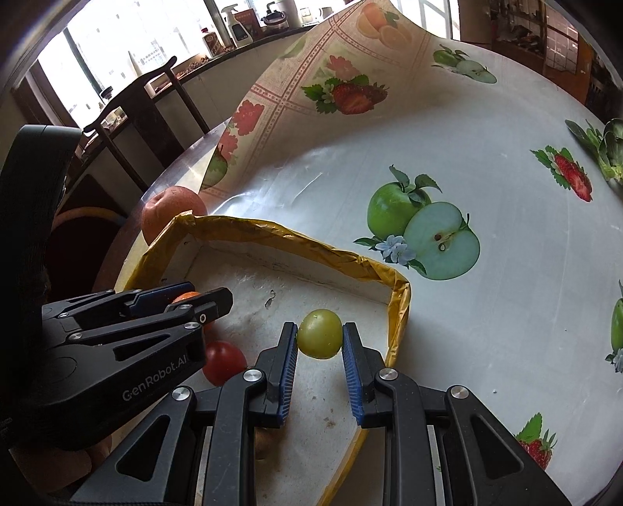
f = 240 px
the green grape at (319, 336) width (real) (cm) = 2.2
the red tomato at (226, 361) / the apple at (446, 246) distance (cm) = 16.4
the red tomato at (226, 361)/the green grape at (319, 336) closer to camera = green grape
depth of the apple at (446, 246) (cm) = 15.1
